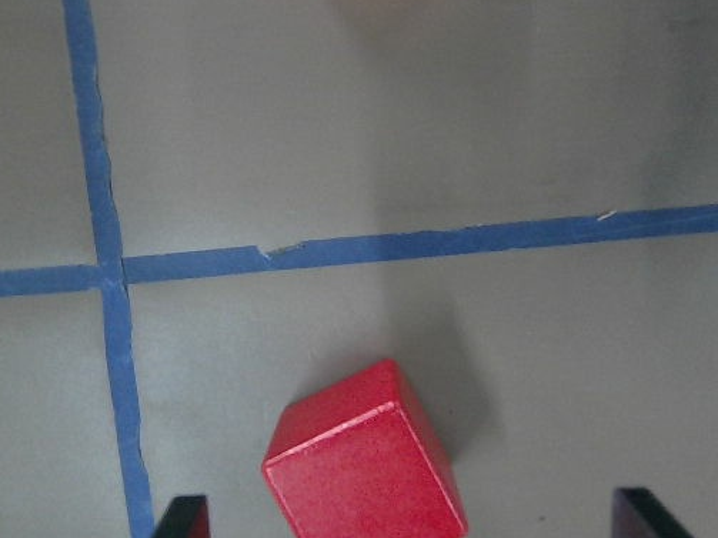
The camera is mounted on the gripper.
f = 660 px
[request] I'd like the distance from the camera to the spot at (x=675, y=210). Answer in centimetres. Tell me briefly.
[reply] The range from the camera to the spot at (x=675, y=210) is 23.9 cm.
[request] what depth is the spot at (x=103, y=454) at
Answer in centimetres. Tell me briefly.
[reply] From the viewpoint of this photo, the spot at (x=103, y=454) is 25.4 cm away.
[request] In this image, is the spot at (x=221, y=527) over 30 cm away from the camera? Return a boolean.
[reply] false
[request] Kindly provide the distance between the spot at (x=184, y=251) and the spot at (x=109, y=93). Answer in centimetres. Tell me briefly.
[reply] The distance of the spot at (x=184, y=251) from the spot at (x=109, y=93) is about 6.2 cm.
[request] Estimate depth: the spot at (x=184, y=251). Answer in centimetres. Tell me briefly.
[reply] Measured from the camera, the spot at (x=184, y=251) is 24.3 cm away.
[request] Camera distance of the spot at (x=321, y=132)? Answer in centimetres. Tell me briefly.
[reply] The range from the camera to the spot at (x=321, y=132) is 23.7 cm.
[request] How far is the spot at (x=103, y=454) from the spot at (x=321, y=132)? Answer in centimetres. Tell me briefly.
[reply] Between the spot at (x=103, y=454) and the spot at (x=321, y=132), the distance is 14.8 cm.
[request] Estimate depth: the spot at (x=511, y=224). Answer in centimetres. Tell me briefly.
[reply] The spot at (x=511, y=224) appears at a camera distance of 24.0 cm.
